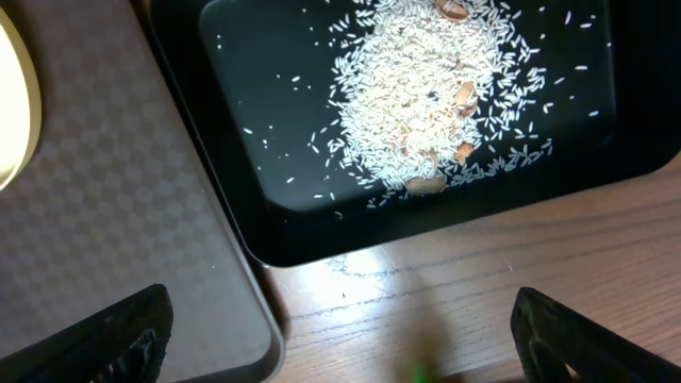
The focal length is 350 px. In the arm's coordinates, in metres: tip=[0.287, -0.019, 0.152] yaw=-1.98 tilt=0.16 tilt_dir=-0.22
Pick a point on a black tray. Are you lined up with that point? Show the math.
Black tray: pixel (615, 145)
Spot straight below the gripper: (345, 177)
Error right in the image ≈ 0.187 m
Error up in the image ≈ 0.027 m
Image right, in the arm's axes = (cos(yaw), sin(yaw)) = (cos(-1.98), sin(-1.98)) = (-0.398, -0.917)
Image up, in the arm's axes = (-sin(yaw), cos(yaw)) = (0.917, -0.398)
Move = error right · image right + error up · image up = 0.187 · (-0.398, -0.917) + 0.027 · (0.917, -0.398) = (-0.050, -0.182) m
Target = tip + move = (0.287, -0.019) + (-0.050, -0.182) = (0.237, -0.201) m
Distance to move = √((-0.050)² + (-0.182)²) = 0.189 m
Lined up (within 0.02 m)? 0.189 ≥ 0.02, so no
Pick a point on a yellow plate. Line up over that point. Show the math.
Yellow plate: pixel (19, 90)
Spot straight below the gripper: (345, 177)
Error right in the image ≈ -0.223 m
Error up in the image ≈ 0.061 m
Image right, in the arm's axes = (cos(yaw), sin(yaw)) = (cos(-1.98), sin(-1.98)) = (-0.398, -0.917)
Image up, in the arm's axes = (-sin(yaw), cos(yaw)) = (0.917, -0.398)
Move = error right · image right + error up · image up = -0.223 · (-0.398, -0.917) + 0.061 · (0.917, -0.398) = (0.145, 0.180) m
Target = tip + move = (0.287, -0.019) + (0.145, 0.180) = (0.432, 0.161) m
Distance to move = √(0.145² + 0.180²) = 0.231 m
Lined up before moving (within 0.02 m)? 0.231 ≥ 0.02, so no
